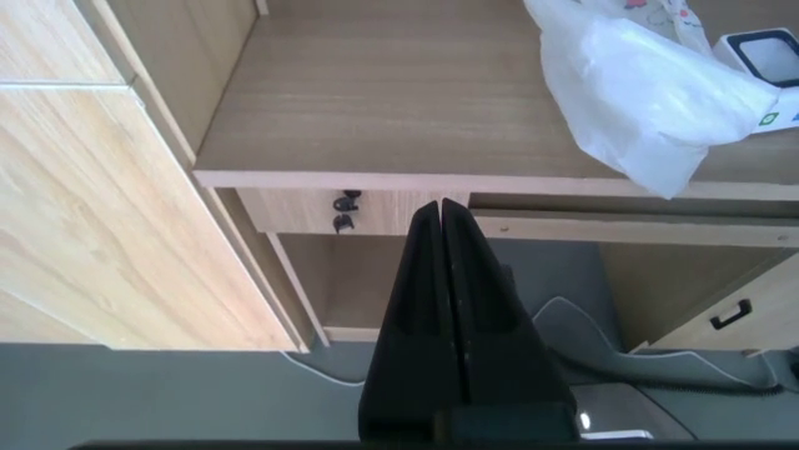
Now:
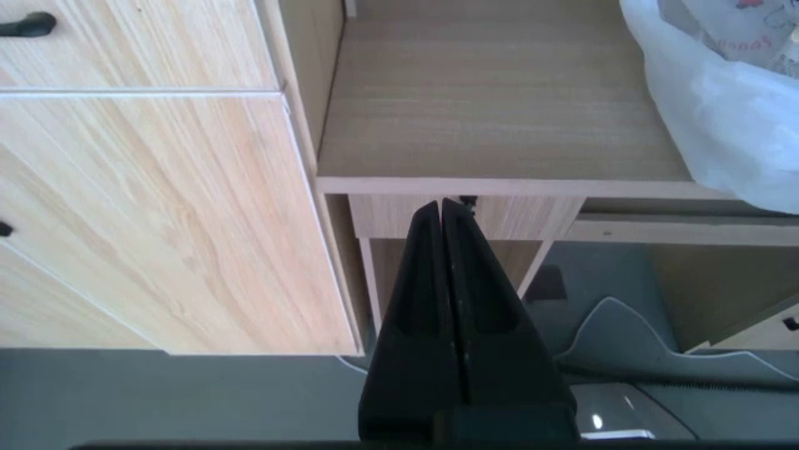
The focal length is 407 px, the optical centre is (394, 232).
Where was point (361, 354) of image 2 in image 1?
[304, 350]
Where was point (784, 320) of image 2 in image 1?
[711, 319]
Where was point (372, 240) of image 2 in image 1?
[280, 235]
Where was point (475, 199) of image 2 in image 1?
[358, 194]
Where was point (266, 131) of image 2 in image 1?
[128, 125]
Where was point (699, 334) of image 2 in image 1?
[641, 333]
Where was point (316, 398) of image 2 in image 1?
[258, 393]
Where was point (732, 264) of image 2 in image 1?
[668, 263]
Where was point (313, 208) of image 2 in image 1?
[201, 201]
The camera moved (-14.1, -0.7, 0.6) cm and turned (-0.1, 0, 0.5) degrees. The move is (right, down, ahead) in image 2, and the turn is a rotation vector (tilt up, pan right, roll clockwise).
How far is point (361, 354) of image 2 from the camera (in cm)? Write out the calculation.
Match in image 1: (304, 350)
Lens distortion: small
Without the rotation = (304, 350) rotated by (0.1, 0, -0.5) degrees = (305, 350)
Parallax in x = 305 − 361 = -56 px
Pixels from centre = 305 − 394 = -89 px
Depth = (focal length × move right − pixels from centre × move ahead) ÷ parallax = (407 × (-14.1) − (-89) × 0.6) ÷ (-56) = (-5738.7 − (-53.4)) ÷ (-56) = -5685.3 ÷ (-56) = 101.5 cm
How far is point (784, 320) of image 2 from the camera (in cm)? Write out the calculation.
Match in image 1: (711, 319)
Lens distortion: too large to triangulate
Estimated depth ≈ 81.7 cm
